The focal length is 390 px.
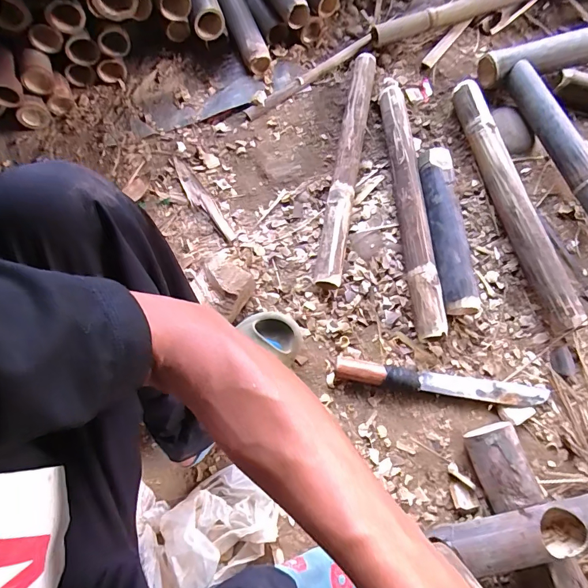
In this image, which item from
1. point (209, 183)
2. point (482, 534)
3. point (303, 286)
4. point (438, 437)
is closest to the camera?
point (482, 534)

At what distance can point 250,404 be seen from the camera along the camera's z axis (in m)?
0.23

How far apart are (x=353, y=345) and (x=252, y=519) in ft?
1.02

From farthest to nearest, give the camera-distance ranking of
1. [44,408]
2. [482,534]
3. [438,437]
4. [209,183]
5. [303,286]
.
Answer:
[209,183] > [303,286] > [438,437] > [482,534] > [44,408]

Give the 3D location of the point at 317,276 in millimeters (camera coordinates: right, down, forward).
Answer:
(42, -30, 687)

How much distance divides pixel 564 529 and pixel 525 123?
0.76 meters

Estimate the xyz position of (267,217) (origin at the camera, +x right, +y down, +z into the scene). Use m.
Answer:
(-0.054, -0.153, 0.781)

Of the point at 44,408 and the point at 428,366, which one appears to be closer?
the point at 44,408

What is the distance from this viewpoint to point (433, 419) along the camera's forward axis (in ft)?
2.09

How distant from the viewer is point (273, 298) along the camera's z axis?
718 millimetres

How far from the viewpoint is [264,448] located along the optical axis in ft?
0.74

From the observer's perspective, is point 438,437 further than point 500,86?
No

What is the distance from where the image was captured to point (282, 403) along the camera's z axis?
234 millimetres

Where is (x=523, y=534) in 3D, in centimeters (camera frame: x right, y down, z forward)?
(29.2, 30.6, 49.7)

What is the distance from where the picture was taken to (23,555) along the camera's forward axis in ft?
0.74

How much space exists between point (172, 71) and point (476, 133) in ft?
2.26

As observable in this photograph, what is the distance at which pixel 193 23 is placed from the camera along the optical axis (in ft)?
2.74

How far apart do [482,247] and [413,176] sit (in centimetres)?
19.0

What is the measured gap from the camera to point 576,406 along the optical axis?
24.95 inches

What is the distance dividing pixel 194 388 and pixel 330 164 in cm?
67.9

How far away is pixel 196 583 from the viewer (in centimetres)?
50.7

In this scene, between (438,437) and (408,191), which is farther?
(408,191)

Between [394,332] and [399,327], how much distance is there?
0.040ft
